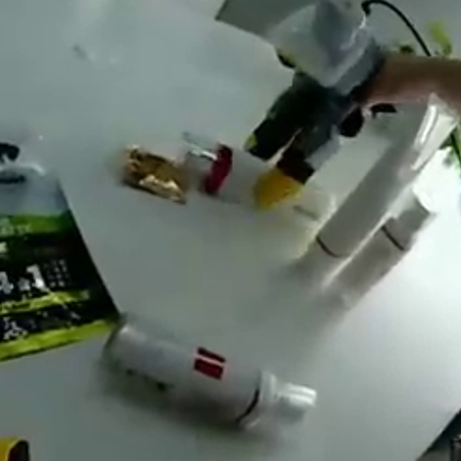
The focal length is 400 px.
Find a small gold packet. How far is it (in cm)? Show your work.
Position in the image: (150, 173)
Endpoints: (123, 162), (186, 186)
Size in the image = sqrt((186 - 123)^2 + (186 - 162)^2) = 67 px
Real size ≈ 6.1 cm
Distance = focal length * real size / size in the image = 400 * 6.1 / 67 = 36.4 cm
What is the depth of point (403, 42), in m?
2.31
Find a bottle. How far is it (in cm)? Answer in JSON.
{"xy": [235, 396], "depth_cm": 20.1}
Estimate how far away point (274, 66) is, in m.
0.93
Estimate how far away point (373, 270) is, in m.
0.31
